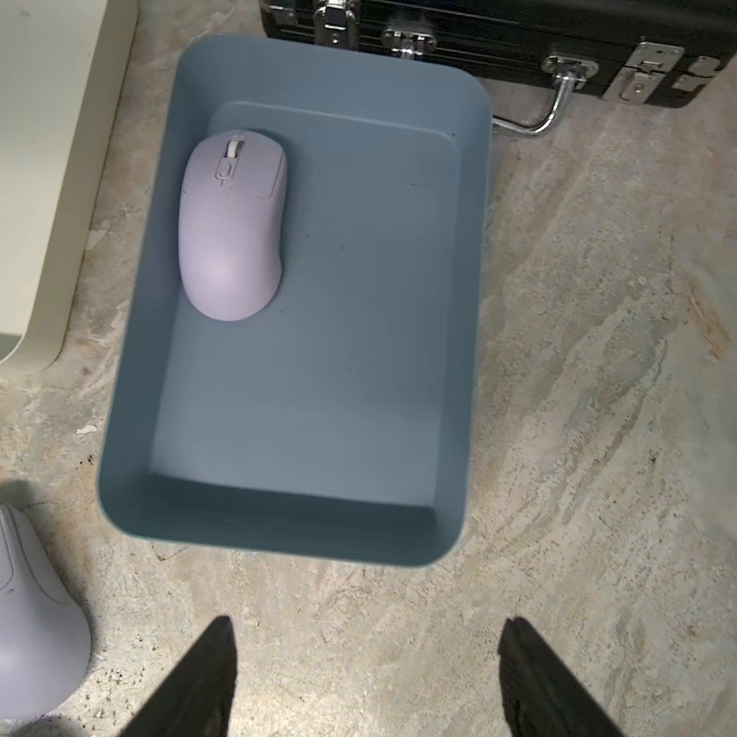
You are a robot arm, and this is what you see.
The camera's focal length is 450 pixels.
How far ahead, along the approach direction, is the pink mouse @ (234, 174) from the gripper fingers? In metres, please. For the fingertips to be even with the pink mouse @ (234, 174), the arm must advance 0.217 metres.
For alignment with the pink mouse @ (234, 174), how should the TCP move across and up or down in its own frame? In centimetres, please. The in-plane displacement from the gripper axis to the pink mouse @ (234, 174) amounts to 7.4 centimetres to the left and 7.8 centimetres up.
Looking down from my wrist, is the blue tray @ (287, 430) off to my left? Yes.
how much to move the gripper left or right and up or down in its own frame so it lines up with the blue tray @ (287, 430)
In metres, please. The sideways and vertical offset from the gripper's axis to the blue tray @ (287, 430) is 0.046 metres to the left and 0.052 metres down.
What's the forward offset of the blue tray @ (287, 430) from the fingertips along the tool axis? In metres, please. The fingertips would draw even with the blue tray @ (287, 430) after a forward move of 0.170 metres.
